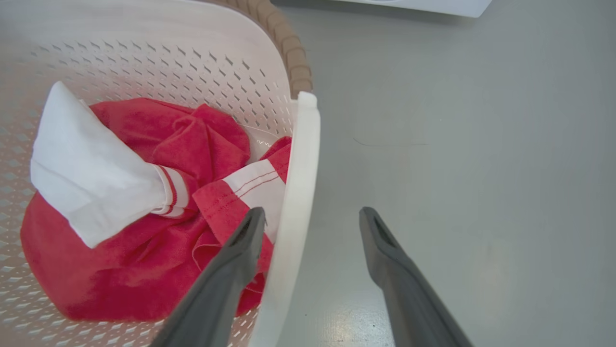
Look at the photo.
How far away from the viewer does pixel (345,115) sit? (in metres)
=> ~0.235 m
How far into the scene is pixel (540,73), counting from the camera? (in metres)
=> ~0.217 m
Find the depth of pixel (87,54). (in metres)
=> ~0.173 m
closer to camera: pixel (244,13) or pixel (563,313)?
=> pixel (244,13)
